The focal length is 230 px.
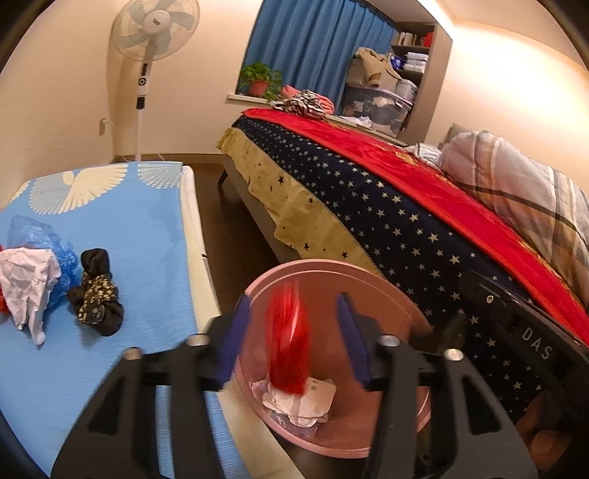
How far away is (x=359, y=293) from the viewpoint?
1.047 feet

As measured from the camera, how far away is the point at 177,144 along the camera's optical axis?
48.62 inches

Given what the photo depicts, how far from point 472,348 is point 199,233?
381 mm

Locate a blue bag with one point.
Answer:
[37, 231]

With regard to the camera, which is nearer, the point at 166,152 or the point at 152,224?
the point at 152,224

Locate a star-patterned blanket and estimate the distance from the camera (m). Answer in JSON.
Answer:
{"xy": [387, 220], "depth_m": 0.308}

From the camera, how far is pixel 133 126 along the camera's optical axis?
1.01 metres

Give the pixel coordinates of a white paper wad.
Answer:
(26,279)

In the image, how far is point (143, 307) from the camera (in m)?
0.17

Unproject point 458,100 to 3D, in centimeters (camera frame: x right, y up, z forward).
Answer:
(189.9, 162.5, 173.3)

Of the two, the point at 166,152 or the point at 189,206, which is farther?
the point at 166,152

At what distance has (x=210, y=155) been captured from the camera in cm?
139.8

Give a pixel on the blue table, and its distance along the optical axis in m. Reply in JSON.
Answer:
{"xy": [140, 235], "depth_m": 0.244}

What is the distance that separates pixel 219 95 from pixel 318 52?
132.4cm

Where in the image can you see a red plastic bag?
[289,338]

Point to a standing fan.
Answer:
(147, 33)

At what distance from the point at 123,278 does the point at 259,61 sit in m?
2.18

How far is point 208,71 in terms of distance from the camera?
103.5cm

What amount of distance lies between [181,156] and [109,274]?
138.0 centimetres

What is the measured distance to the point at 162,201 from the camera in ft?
1.00

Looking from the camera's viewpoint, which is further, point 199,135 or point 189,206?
point 199,135

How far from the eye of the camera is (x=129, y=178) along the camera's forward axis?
34.4 cm

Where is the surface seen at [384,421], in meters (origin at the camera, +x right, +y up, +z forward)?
(0.024, -0.048, 0.043)
